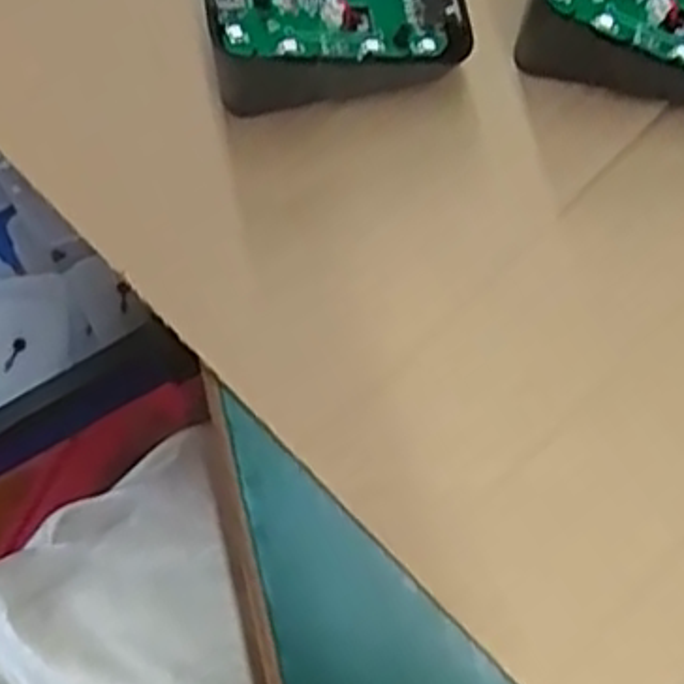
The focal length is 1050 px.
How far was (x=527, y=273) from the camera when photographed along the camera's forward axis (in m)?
0.274

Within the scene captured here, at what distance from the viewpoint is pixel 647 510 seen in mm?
255

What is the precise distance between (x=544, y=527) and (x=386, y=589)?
1.61 inches

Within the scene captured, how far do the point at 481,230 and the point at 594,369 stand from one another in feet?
0.152

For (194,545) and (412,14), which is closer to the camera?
(412,14)

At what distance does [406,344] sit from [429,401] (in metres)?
0.016

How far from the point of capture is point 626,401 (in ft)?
0.868

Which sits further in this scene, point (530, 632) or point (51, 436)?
point (51, 436)

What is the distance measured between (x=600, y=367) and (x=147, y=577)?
21.0 centimetres

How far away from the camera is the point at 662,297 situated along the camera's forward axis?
27.3 cm

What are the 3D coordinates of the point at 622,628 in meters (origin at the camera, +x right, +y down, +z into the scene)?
(0.065, 0.066, 0.246)

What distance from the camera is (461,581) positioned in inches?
9.98

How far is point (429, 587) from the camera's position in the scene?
0.254m

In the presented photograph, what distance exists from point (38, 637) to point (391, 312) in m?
0.211

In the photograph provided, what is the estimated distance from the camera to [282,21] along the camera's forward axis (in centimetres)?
26.5

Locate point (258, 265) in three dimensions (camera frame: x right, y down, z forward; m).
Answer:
(-0.022, -0.020, 0.281)

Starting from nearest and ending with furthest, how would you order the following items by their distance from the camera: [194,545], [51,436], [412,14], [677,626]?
1. [677,626]
2. [412,14]
3. [194,545]
4. [51,436]

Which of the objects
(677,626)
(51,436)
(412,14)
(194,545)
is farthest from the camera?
(51,436)

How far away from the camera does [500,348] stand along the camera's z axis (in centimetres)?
27.0

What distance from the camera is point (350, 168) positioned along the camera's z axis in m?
0.287

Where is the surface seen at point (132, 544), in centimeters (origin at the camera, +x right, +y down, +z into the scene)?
(-8.1, 7.8, 40.7)

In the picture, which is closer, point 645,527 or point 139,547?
point 645,527

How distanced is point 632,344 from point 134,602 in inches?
8.73
